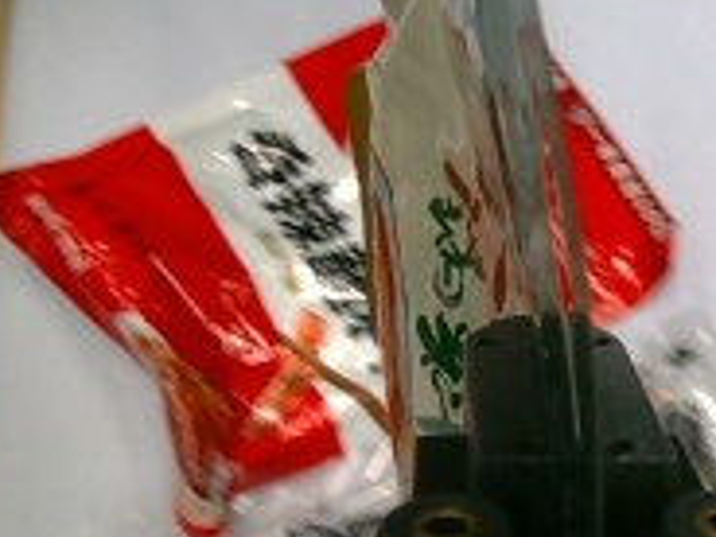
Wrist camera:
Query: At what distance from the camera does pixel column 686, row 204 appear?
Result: about 34.0 cm
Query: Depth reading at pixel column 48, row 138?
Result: about 34.0 cm
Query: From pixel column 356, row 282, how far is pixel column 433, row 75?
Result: about 18.7 cm
